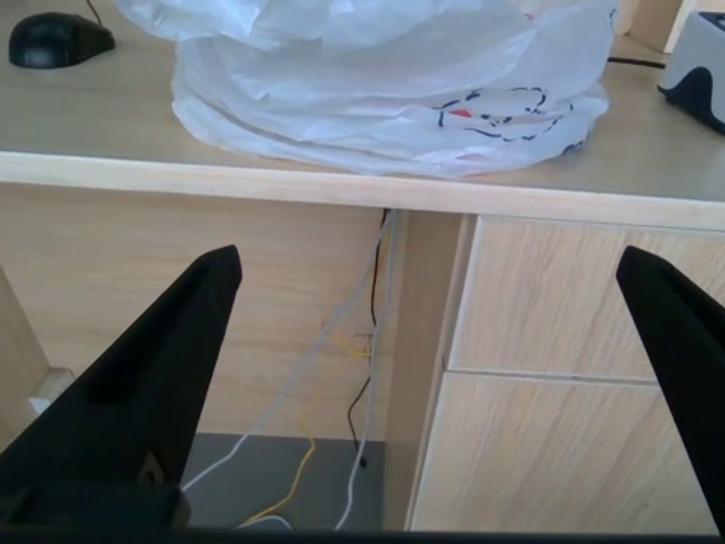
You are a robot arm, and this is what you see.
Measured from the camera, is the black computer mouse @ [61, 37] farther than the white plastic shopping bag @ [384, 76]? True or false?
true
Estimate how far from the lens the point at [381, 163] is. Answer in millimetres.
267 mm
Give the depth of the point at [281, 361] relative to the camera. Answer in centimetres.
101.6 cm
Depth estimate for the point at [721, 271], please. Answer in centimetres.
29.7 cm
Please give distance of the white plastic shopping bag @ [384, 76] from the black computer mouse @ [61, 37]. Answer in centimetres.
30.9 cm
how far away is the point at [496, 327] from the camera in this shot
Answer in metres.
0.337 m
